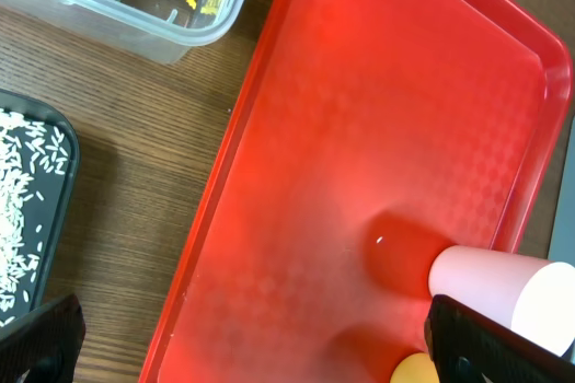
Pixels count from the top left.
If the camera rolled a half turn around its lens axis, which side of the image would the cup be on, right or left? left
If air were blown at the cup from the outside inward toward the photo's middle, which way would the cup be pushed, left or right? left
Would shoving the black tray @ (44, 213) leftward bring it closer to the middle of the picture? no
